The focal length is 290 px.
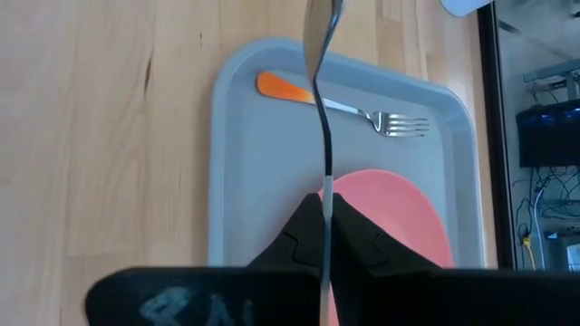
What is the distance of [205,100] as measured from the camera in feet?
0.745

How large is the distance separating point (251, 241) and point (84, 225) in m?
0.114

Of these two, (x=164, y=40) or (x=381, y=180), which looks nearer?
(x=164, y=40)

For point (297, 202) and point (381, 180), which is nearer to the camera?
point (297, 202)

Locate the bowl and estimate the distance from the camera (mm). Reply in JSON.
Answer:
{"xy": [390, 213], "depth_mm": 309}

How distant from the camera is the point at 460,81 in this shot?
1.395ft

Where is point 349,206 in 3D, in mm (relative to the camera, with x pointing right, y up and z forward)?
(20, -14, 94)

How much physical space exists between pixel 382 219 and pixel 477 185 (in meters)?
0.175

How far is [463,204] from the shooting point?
1.272 feet

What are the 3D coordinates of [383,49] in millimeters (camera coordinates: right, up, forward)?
(114, 135, 341)

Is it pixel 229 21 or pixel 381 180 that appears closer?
pixel 229 21

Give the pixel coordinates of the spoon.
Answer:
(327, 149)

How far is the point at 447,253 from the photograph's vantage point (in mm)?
345

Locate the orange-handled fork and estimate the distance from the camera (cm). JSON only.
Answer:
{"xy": [363, 114], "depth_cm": 30.8}

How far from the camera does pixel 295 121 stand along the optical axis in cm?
26.7

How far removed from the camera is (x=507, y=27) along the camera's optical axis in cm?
238.9

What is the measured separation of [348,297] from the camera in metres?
0.072

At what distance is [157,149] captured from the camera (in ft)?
0.678

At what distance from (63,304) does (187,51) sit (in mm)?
186

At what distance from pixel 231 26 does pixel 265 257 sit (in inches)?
9.06
